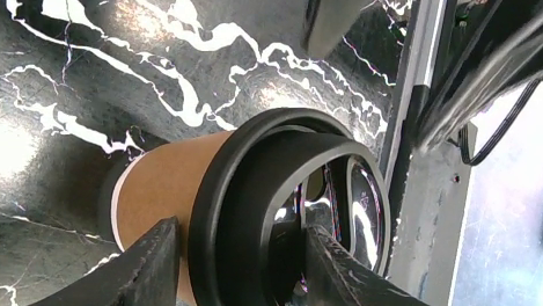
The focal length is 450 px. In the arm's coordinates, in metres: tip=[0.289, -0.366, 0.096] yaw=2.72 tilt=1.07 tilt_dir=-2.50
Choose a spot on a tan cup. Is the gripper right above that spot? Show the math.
Tan cup: at (158, 188)
Spot straight below the gripper: (244, 234)
Error right in the picture ≈ -0.013 m
Error up in the picture ≈ 0.015 m
Picture right, in the arm's axes = (cos(yaw), sin(yaw)) = (cos(2.72), sin(2.72)) = (-0.912, 0.409)
Picture up, in the arm's axes = (-sin(yaw), cos(yaw)) = (-0.409, -0.912)
Move = error right × picture right + error up × picture up = -0.013 × (-0.912, 0.409) + 0.015 × (-0.409, -0.912) = (0.006, -0.019) m
New position = tip + move = (0.289, -0.366) + (0.006, -0.019) = (0.295, -0.385) m
Distance to move = √(0.006² + (-0.019)²) = 0.01992 m
Lined up (within 0.02 m)? 0.01992 < 0.02, so yes
